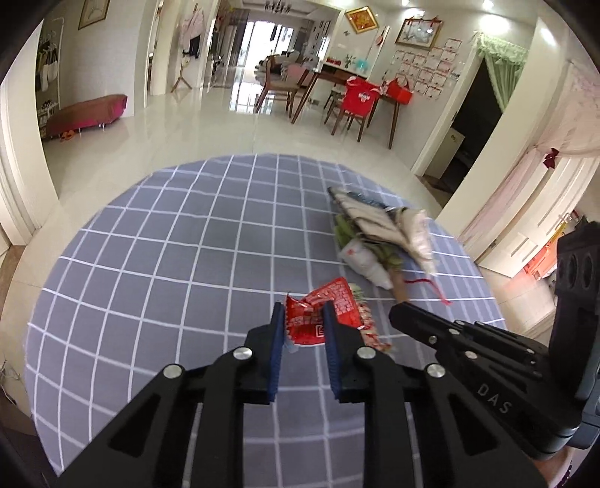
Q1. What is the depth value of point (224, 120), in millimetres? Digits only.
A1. 2100

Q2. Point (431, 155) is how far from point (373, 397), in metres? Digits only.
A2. 2.930

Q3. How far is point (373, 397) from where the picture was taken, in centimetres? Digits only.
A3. 5.9

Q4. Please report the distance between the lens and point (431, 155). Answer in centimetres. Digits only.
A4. 226.8

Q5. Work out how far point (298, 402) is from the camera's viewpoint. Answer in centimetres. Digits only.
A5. 13.1

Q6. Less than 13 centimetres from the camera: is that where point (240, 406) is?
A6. Yep.

